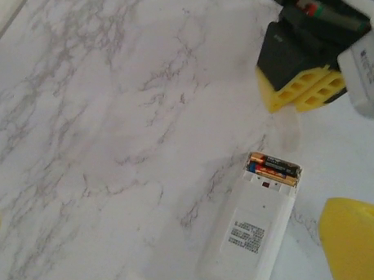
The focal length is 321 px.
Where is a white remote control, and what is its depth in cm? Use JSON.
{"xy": [251, 237], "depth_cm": 27.0}
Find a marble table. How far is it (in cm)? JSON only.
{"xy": [99, 82], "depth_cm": 44.8}
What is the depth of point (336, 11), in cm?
18.9
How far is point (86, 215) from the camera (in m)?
0.350
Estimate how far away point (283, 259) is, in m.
0.269
